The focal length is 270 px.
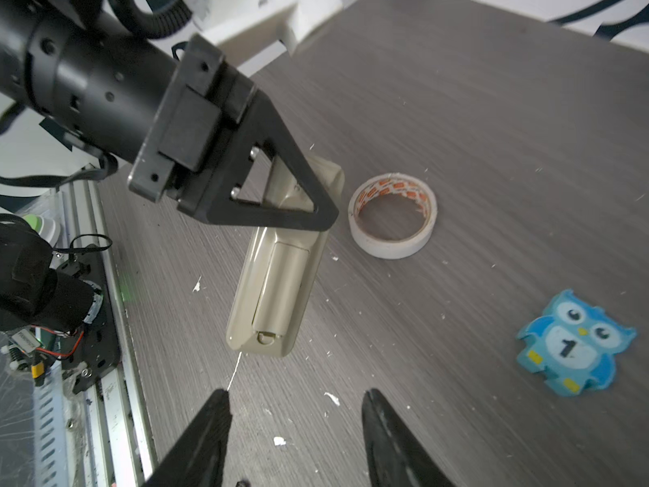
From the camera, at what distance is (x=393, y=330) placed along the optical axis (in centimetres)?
27.3

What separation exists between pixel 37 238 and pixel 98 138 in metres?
0.253

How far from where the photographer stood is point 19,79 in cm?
10.3

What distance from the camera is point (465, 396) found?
9.49 inches

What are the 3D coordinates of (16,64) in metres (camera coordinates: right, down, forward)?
(-0.127, -0.069, 0.100)

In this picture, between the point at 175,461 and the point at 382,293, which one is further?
the point at 382,293

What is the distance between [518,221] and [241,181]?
11.53 inches

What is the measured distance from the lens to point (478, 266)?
28.8 centimetres

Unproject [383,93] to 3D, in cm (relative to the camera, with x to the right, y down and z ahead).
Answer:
(8.7, -21.5, 43.1)

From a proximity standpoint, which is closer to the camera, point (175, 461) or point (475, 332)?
point (175, 461)

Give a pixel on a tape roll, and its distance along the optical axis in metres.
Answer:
[389, 248], 0.289 metres

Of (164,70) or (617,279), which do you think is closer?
(164,70)

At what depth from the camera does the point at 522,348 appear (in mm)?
251

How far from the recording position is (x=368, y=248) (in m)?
0.304

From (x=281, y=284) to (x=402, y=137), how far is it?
295 mm

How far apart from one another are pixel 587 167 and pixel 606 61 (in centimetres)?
16.4

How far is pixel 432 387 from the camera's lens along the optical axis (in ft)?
0.811

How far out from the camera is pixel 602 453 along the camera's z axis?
0.215 meters
